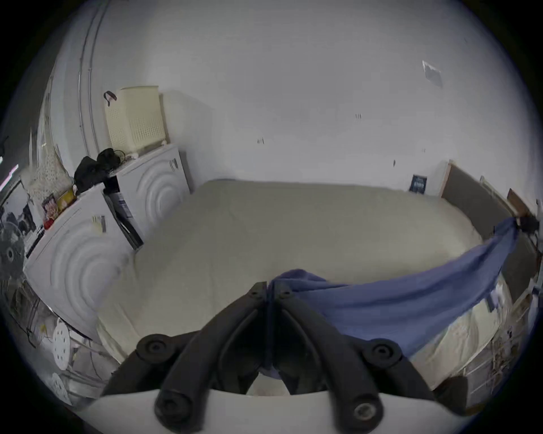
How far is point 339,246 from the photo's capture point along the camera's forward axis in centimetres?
55.9

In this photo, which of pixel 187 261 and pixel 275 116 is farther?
pixel 275 116

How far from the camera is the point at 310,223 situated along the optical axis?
685 millimetres

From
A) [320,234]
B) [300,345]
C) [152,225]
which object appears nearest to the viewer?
[300,345]

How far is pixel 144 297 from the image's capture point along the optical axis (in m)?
0.394

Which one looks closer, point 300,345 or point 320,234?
point 300,345

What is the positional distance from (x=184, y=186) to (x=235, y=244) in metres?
0.799

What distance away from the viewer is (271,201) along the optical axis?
852mm

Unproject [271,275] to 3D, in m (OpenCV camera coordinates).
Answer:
(-0.002, 0.182, 0.480)

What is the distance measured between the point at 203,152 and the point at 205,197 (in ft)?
1.433

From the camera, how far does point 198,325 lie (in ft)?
1.134

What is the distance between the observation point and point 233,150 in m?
1.062

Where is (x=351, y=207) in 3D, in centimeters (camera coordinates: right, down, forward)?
(41.5, -5.4, 77.5)

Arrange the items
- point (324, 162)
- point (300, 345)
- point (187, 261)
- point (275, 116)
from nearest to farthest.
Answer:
point (300, 345) < point (187, 261) < point (275, 116) < point (324, 162)

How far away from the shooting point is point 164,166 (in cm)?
84.8

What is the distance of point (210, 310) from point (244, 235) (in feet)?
1.049

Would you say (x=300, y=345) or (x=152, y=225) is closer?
(x=300, y=345)

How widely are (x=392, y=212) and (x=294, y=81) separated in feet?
3.129

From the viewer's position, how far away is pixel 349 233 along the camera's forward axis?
0.615 metres

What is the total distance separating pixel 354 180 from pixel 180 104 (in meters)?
1.409

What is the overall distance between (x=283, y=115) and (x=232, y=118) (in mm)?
347

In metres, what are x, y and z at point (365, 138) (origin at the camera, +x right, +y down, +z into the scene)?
(0.620, -0.530, 0.862)

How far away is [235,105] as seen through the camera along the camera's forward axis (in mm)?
870
